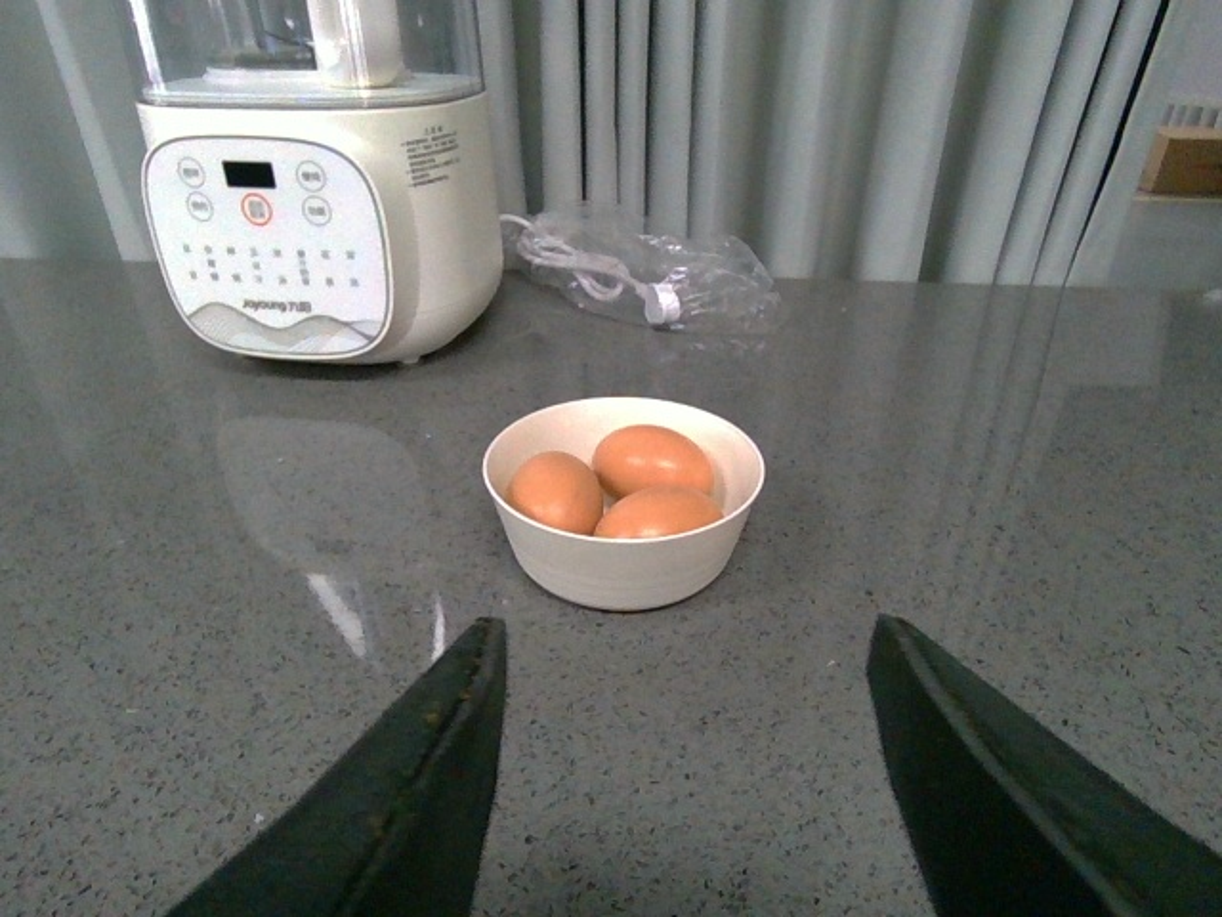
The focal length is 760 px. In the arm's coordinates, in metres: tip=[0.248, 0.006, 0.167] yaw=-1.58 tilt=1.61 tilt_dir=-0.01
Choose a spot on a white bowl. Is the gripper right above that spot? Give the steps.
White bowl: at (621, 558)
Spot straight below the gripper: below the picture
Gap right in the picture ≈ -0.007 m
Gap up in the picture ≈ 0.157 m
Picture right, in the arm's axes = (cos(yaw), sin(yaw)) = (cos(-1.58), sin(-1.58)) = (-0.009, -1.000)
Picture up, in the arm's axes = (-sin(yaw), cos(yaw)) = (1.000, -0.009)
Move = gap right × picture right + gap up × picture up = -0.007 × (-0.009, -1.000) + 0.157 × (1.000, -0.009) = (0.157, 0.006) m
Target = tip + move = (0.248, 0.006) + (0.157, 0.006) = (0.405, 0.012) m
Length of the move = √(0.157² + 0.006²) = 0.157 m
Lined up (within 0.02 m)? 0.157 ≥ 0.02, so no
